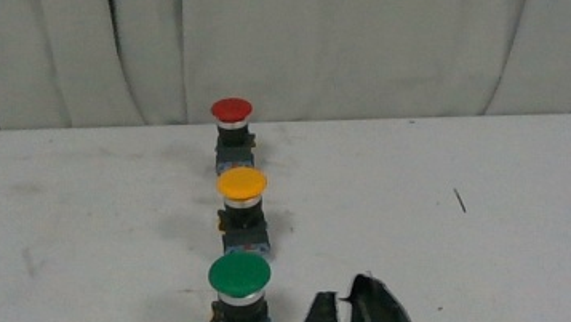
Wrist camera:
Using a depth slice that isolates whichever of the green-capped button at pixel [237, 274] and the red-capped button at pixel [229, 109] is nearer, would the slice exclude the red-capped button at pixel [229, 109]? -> Yes
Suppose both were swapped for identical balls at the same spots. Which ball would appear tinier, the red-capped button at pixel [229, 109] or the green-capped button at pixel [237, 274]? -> The red-capped button
